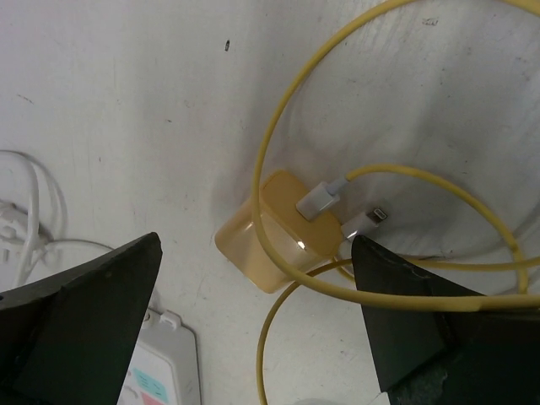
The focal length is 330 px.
- Left or right of the claw is the white power strip at (162, 377)?
= left
- To center the gripper on the yellow plug at (306, 244), go left or right?
= right
